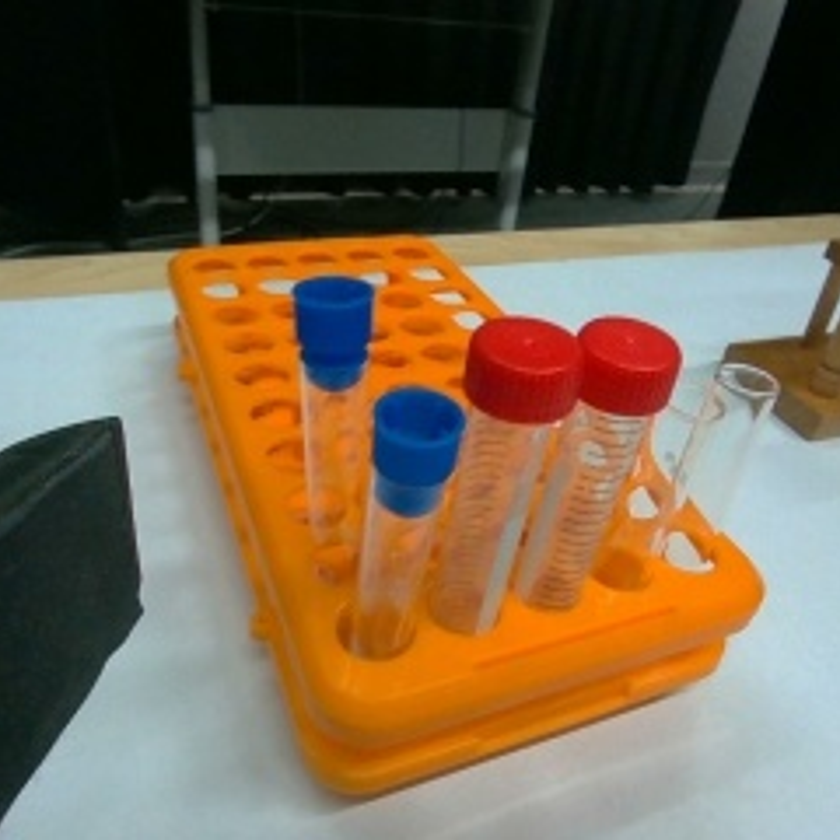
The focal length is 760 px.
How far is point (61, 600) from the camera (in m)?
0.075
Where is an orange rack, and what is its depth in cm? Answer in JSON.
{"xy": [411, 715], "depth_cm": 16.3}
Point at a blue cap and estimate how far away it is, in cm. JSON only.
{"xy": [334, 299], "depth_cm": 14.7}
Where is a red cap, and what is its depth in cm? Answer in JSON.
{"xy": [519, 379], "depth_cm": 13.0}
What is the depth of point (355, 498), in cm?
18.0
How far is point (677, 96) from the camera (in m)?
2.502
